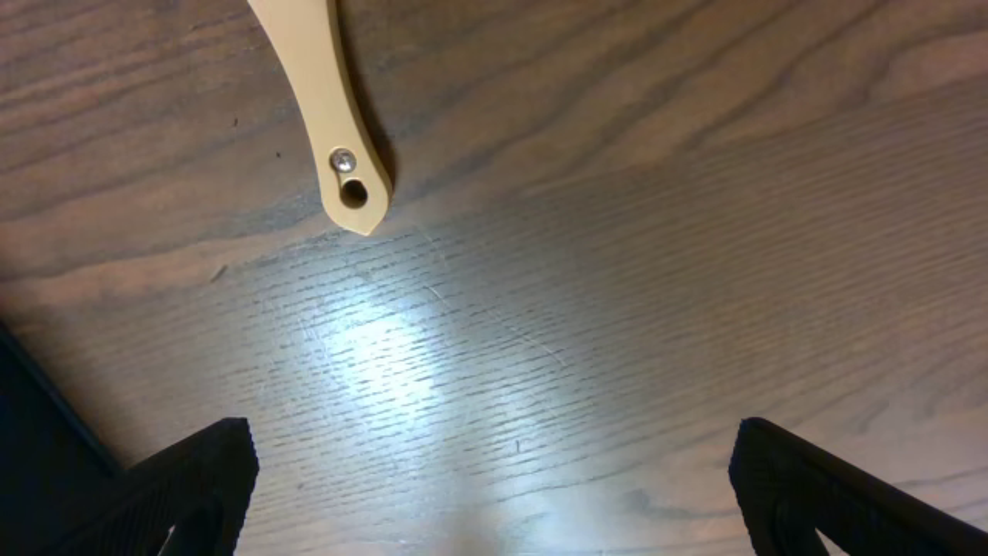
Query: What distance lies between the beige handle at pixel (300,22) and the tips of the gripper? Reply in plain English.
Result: The fingertips are 5.8 in from the beige handle at pixel (300,22).
